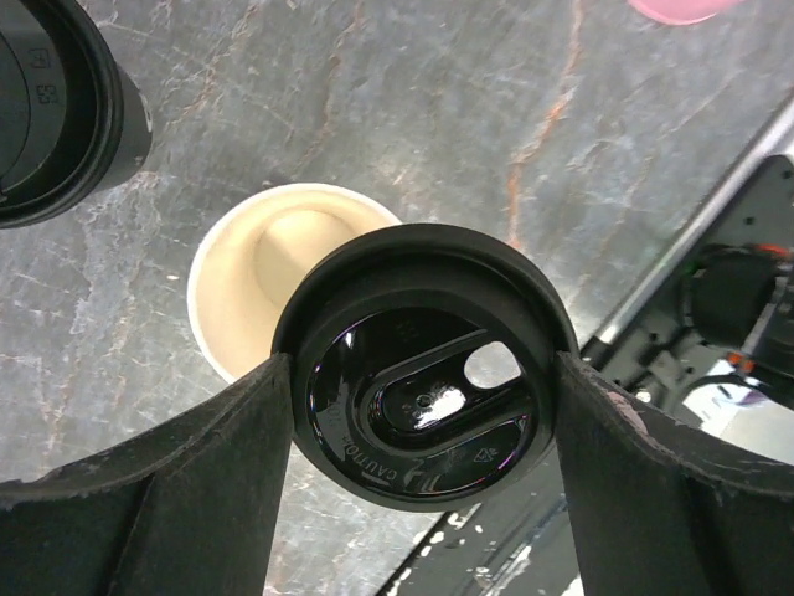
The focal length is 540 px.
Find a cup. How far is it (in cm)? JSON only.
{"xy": [230, 292], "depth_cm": 20.6}
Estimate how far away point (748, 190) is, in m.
0.353
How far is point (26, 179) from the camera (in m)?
0.164
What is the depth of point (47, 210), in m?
0.178
